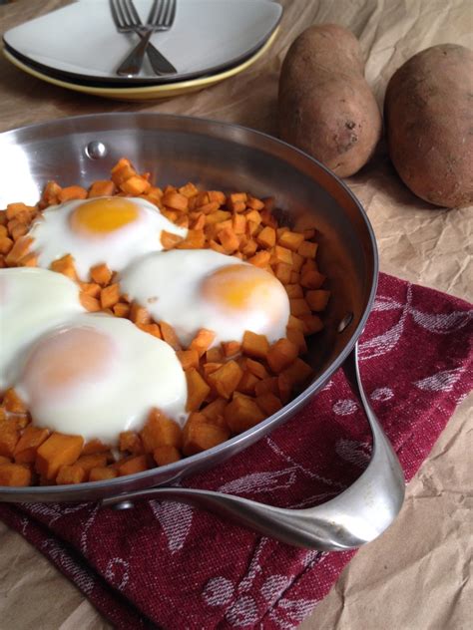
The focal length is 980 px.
> I want to know how far the fried egg near (101, 378) is from the egg yolk near (68, 363). Give it in centimetres. A rough figure will do. Digits only.
2
> From end to end, how long is the diced sweet potato near (57, 454) in centimetres? A rough figure will do. Digits only.
3
> How broad is the whole sweet potato near (328, 100) in centimetres? A rough figure will do. Digits only.
7
> Looking at the fried egg near (101, 378), how wide is it in centimetres? A rough figure will do. Digits only.
9
